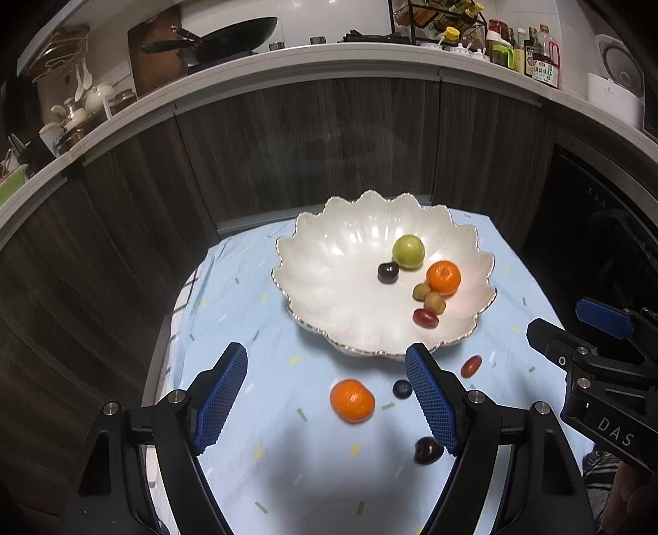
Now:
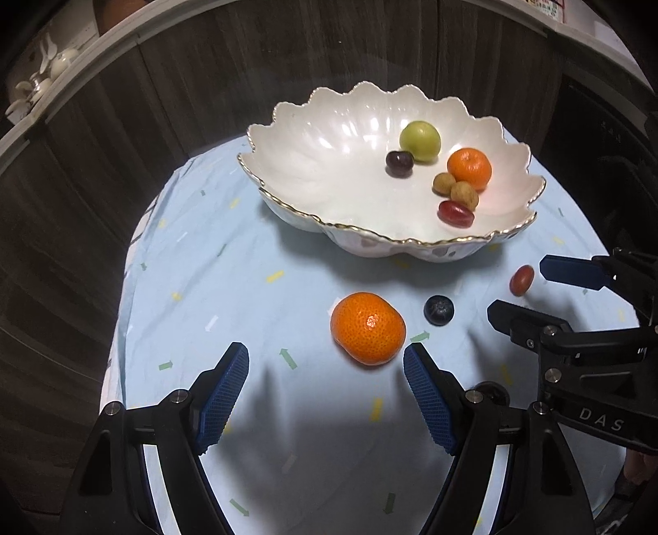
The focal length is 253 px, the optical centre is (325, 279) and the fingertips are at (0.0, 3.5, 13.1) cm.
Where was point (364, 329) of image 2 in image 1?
[349, 401]
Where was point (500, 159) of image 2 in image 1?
[470, 267]
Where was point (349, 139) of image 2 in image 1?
[355, 246]
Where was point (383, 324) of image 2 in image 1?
[360, 399]
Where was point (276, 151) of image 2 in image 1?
[298, 260]
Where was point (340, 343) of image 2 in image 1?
[334, 408]
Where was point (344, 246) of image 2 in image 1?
[341, 351]
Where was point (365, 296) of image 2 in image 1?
[351, 382]
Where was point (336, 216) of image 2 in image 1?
[338, 320]
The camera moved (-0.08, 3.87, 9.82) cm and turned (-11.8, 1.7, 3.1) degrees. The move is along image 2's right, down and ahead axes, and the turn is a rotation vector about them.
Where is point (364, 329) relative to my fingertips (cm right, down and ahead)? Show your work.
Match in image 1: (349, 401)
Lens distortion: too large to triangulate
Depth ≈ 13.0 cm
Right of the camera = (x - centre x) * depth / focal length = (364 - 325) * 13.0 / 253 = 2.0 cm
Down from the camera = (y - centre y) * depth / focal length = (329 - 279) * 13.0 / 253 = 2.6 cm
From the fingertips = (right, down, depth) - fingertips = (2.0, 2.6, 13.0) - (0.0, 3.5, 13.1) = (2.0, -0.9, -0.1) cm
Between the fingers? maybe
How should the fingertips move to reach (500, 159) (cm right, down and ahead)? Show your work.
Match in image 1: (470, 267)
Lens distortion: too large to triangulate
Depth ≈ 20.2 cm
Right of the camera ≈ 19.0 cm
Down from the camera ≈ -13.0 cm
From the fingertips = (right, down, depth) - fingertips = (19.0, -13.0, 20.2) - (0.0, 3.5, 13.1) = (19.0, -16.5, 7.1) cm
Between the fingers? no
